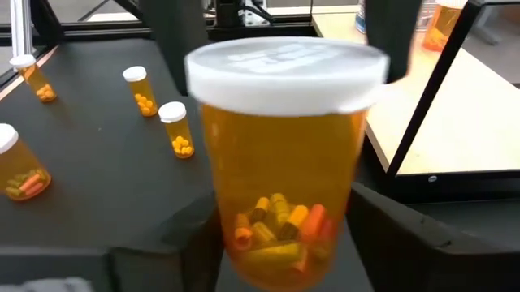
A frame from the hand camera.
Prompt: If the picture were rotated 90 degrees to the left, would the small bottle located at column 22, row 62 sit below or above the white cap located at column 172, row 110? Format: JSON
Response: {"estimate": "below"}

Prompt: If you read the photo like a line of Hebrew text, does the small bottle located at column 22, row 62 come before or after the middle? Format: JSON
Response: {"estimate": "after"}

